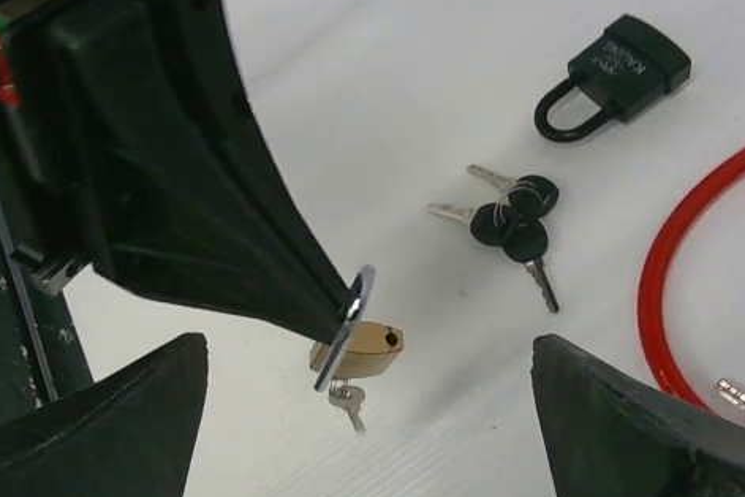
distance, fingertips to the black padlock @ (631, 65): 29.8 cm.
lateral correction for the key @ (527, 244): Right.
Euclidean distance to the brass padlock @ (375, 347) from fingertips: 7.4 cm.
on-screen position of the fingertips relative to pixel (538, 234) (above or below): Below.
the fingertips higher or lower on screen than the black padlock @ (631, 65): Lower.
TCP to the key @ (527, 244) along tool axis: 16.1 cm.
